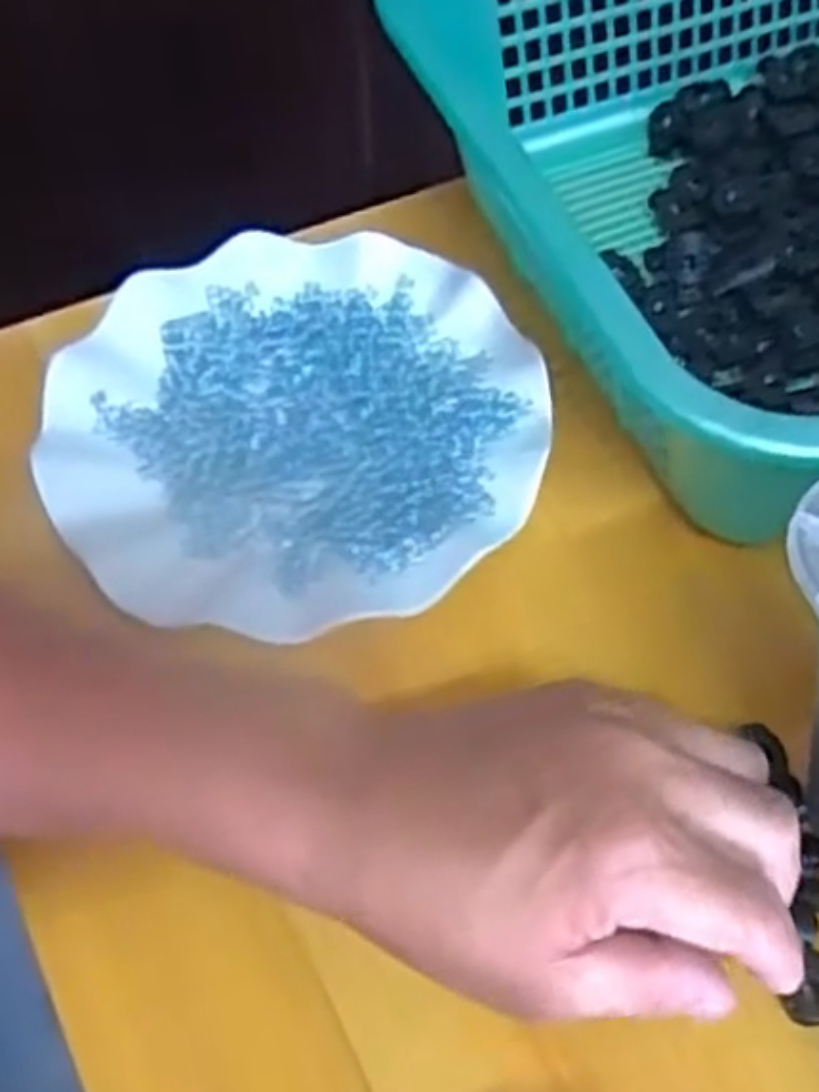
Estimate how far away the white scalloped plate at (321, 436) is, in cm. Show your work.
Endpoints: (34, 439), (554, 436)
Actual span ~ 19.6 cm
Span in pixels = sqrt((554 - 34)**2 + (439 - 436)**2) = 520 px
Focal length ~ 1200 px
Depth = focal length * actual span / span in pixels = 1200 * 19.6 / 520 = 45.2 cm
